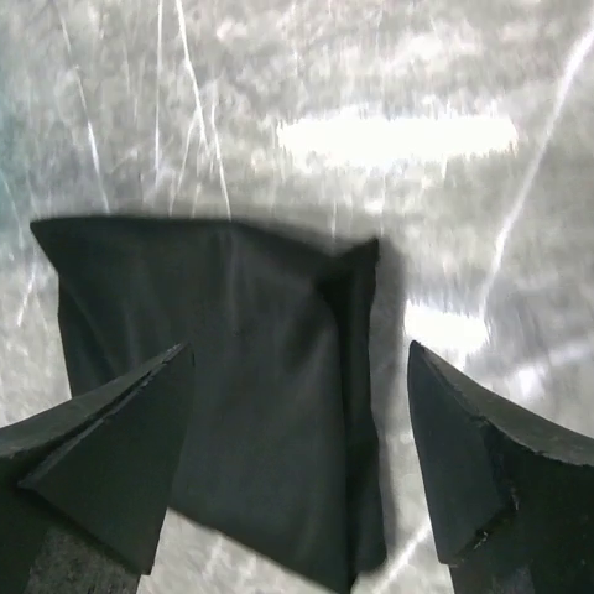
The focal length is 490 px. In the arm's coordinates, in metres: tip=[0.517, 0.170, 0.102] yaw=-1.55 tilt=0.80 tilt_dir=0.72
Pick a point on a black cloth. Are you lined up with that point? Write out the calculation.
Black cloth: at (279, 469)
Spot straight below the gripper: (409, 291)
Error right in the image ≈ -0.075 m
Error up in the image ≈ -0.119 m
Image right, in the arm's axes = (cos(yaw), sin(yaw)) = (cos(-1.55), sin(-1.55)) = (0.021, -1.000)
Image up, in the arm's axes = (-sin(yaw), cos(yaw)) = (1.000, 0.021)
Move = error right * image right + error up * image up = -0.075 * (0.021, -1.000) + (-0.119) * (1.000, 0.021) = (-0.121, 0.073) m
Goal = tip + move = (0.517, 0.170) + (-0.121, 0.073) = (0.396, 0.243) m
Length of the move = sqrt((-0.121)^2 + 0.073^2) = 0.141 m
Lined up (within 0.02 m)? 0.141 >= 0.02, so no
